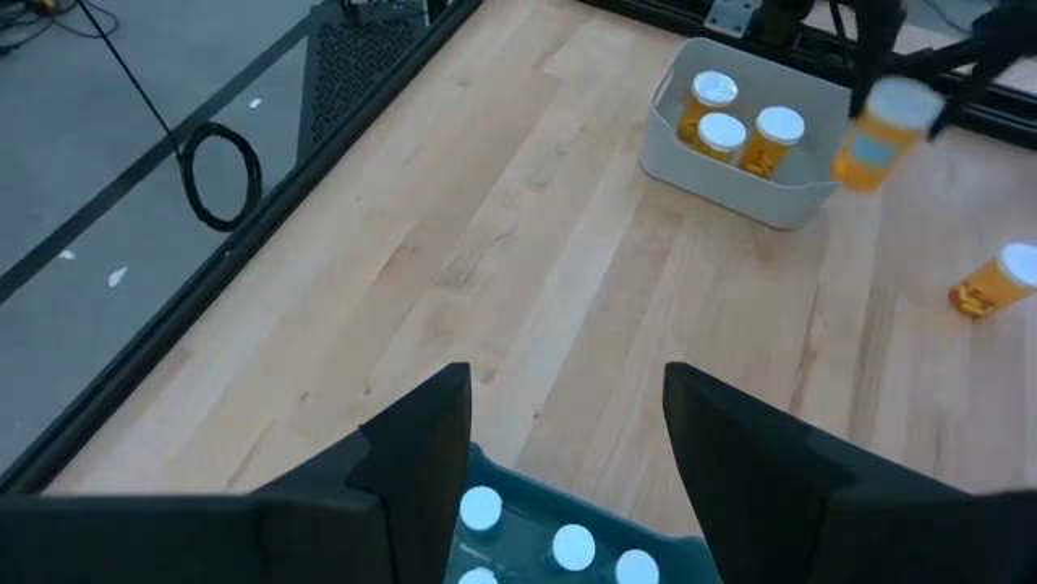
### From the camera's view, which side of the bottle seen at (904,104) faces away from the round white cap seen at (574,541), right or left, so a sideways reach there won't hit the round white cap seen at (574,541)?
right

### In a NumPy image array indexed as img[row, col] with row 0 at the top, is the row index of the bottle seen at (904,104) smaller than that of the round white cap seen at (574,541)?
yes

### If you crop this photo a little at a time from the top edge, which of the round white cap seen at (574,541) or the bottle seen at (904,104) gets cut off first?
the bottle

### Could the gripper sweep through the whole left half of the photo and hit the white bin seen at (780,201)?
no

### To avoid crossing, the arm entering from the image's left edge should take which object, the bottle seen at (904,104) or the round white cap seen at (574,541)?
the round white cap

